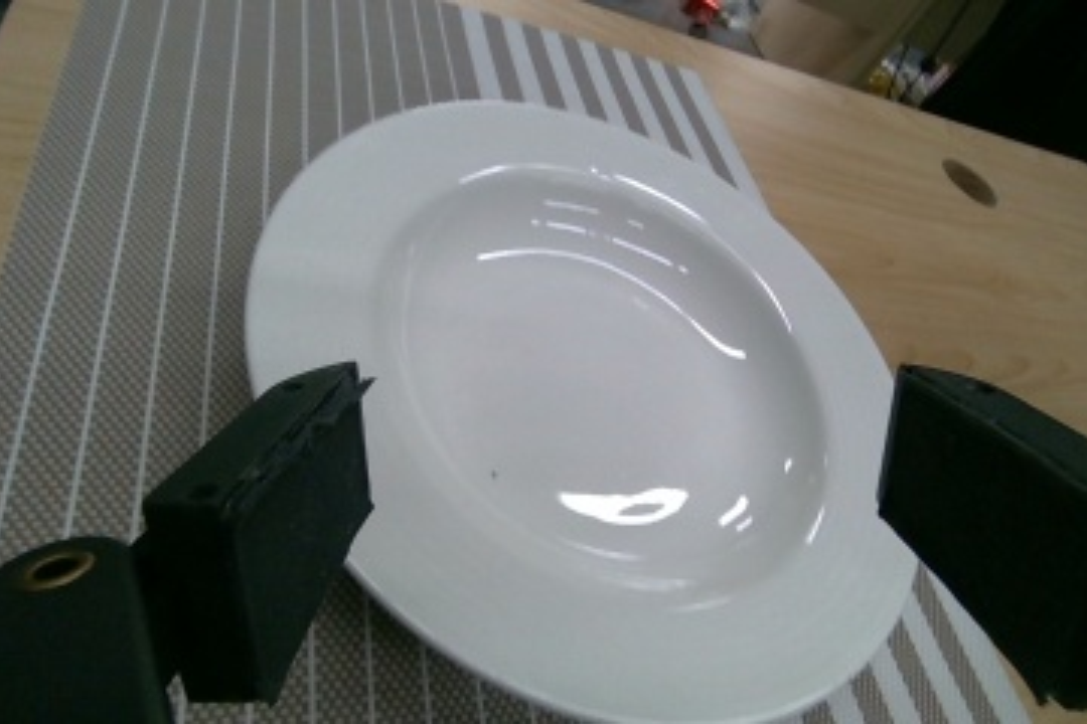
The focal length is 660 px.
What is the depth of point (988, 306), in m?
0.378
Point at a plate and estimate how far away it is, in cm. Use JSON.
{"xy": [626, 541], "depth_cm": 19.5}
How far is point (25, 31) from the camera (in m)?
0.215
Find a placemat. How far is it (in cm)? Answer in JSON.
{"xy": [212, 85], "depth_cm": 23.5}
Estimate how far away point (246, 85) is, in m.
0.241
